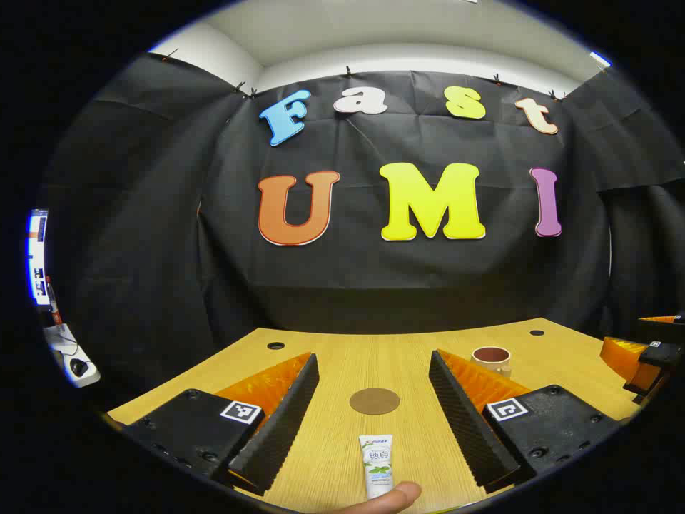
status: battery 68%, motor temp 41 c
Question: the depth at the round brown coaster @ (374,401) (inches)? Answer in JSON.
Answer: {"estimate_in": 13.2}

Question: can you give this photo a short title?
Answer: gripper and small white tube under the fast umi sign.

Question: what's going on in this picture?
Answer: a gripper's two jaws reach over a wooden table where a fingertip touches a small white tube, with a round brown coaster and a mug nearby and colorful letters on a black cloth behind.

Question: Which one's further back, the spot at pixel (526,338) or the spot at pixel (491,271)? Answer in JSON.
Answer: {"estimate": "spot at pixel (491,271)"}

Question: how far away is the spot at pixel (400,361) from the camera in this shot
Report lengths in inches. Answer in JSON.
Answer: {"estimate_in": 19.2}

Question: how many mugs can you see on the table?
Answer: there's one mug on the table.

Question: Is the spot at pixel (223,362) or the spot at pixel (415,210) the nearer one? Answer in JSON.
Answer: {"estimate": "spot at pixel (223,362)"}

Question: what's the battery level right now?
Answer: the battery is at 68%.

